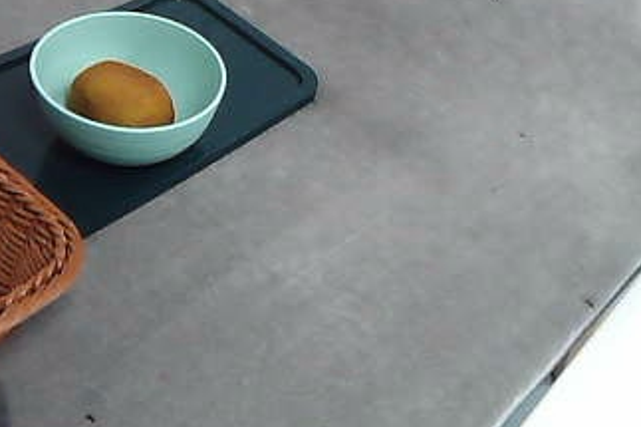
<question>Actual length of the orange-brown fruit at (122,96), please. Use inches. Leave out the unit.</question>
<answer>2.7</answer>
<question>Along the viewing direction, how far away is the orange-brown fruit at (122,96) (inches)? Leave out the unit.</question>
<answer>22.4</answer>
